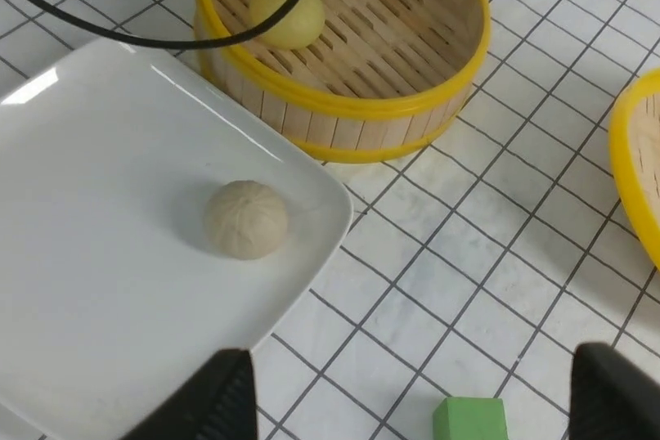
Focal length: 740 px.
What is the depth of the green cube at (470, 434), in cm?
43.6
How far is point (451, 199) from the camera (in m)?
0.55
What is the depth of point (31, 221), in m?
0.47
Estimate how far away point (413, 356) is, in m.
0.47
